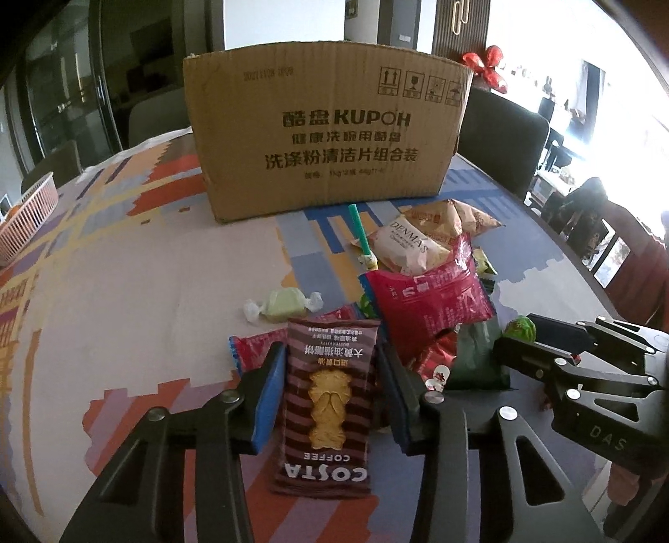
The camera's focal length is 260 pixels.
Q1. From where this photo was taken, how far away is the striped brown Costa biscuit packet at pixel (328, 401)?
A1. The depth is 10.5 centimetres.

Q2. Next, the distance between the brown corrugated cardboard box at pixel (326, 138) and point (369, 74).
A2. Somewhere around 6.1 centimetres.

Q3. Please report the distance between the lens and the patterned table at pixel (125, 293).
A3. Estimated at 16.3 centimetres.

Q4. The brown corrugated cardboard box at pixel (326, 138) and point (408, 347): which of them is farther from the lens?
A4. It's the brown corrugated cardboard box at pixel (326, 138).

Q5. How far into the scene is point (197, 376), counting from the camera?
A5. 12.9 centimetres.

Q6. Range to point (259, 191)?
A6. Point (259, 191) sits about 19.7 centimetres away.

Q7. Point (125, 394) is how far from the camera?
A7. 11.4 centimetres.

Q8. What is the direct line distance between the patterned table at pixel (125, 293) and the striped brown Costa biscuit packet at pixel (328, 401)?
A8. Somewhere around 18.5 centimetres.

